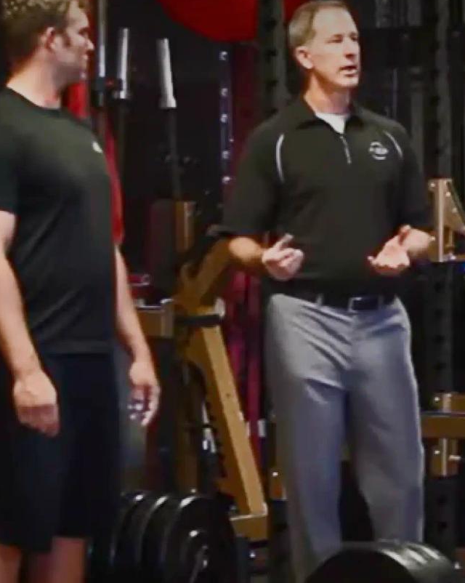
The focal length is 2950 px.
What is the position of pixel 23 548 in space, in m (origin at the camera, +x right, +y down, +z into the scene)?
(-0.38, 0.47, 5.36)

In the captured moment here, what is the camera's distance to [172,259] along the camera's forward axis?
29.2ft

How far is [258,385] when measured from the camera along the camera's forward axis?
10042 millimetres

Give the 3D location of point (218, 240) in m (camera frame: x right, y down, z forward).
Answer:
(-0.04, -0.15, 8.74)

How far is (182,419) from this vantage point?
29.4 feet

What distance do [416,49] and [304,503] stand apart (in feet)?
16.8

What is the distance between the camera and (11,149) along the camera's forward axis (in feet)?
17.4

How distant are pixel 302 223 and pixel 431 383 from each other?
1.93m

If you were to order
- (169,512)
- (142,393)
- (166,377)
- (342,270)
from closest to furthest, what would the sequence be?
(142,393)
(342,270)
(169,512)
(166,377)

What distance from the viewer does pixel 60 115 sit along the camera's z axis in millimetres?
5474

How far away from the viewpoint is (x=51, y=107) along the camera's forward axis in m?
5.49

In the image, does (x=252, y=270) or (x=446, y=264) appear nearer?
(x=252, y=270)

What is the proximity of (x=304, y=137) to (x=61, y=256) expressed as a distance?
1.48 m

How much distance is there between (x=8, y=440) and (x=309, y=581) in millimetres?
1347

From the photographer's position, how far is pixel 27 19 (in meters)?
5.46

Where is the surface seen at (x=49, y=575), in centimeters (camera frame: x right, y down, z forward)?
(-34, 53, 546)

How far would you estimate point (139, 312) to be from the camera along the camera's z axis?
8.46 m

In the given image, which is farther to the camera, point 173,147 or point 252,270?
point 173,147

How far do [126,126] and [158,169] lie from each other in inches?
9.6

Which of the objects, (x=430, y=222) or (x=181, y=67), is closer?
(x=430, y=222)

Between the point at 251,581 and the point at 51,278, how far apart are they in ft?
12.8

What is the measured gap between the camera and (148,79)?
36.1ft

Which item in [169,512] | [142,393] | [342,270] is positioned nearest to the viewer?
[142,393]
